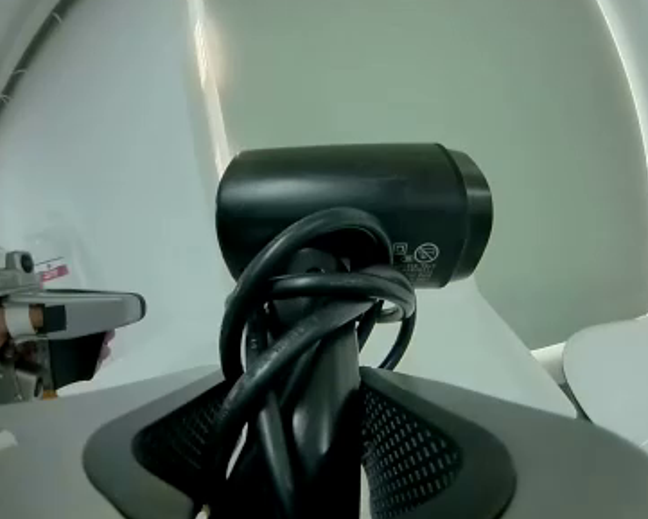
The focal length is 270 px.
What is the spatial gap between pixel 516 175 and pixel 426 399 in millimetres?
895

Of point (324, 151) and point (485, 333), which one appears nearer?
point (324, 151)

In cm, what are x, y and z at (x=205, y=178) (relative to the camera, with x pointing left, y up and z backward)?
(40.4, 27.4, -84.8)

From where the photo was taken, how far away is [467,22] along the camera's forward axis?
62.5 cm

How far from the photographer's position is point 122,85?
860 millimetres

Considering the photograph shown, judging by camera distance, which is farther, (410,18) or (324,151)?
(410,18)

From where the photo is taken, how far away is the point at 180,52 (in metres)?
0.780

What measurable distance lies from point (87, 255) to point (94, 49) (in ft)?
3.528

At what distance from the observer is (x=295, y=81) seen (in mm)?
810

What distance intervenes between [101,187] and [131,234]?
0.304m

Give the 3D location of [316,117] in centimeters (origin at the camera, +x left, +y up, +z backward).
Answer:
(1.9, 46.8, -82.5)

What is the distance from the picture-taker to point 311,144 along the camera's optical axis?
851mm

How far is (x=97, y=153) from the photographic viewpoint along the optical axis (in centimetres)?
95.9

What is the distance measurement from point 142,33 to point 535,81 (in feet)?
4.954

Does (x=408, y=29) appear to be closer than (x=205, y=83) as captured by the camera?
Yes

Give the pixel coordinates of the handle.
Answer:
(298,378)

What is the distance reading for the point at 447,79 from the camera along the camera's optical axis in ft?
2.282

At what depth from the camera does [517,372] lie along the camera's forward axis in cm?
38.9
